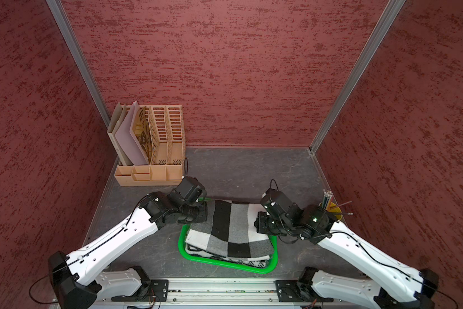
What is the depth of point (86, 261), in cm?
40.5
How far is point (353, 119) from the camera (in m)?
0.944
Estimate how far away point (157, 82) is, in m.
0.948
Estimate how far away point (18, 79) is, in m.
0.596
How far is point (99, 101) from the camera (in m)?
0.995
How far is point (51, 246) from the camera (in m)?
0.723
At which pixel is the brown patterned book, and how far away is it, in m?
(141, 128), 1.026 m
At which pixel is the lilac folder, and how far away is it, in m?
(131, 150), 0.970 m
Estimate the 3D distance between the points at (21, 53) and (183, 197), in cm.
65.2
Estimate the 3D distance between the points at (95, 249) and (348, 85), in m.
1.166
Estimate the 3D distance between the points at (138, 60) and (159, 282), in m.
0.912
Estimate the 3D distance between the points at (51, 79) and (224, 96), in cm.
69.9
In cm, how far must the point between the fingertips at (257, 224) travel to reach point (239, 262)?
16.0
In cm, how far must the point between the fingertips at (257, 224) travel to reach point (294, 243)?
16.4
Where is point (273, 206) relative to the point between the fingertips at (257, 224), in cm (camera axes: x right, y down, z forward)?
-0.3, -10.2, -19.0
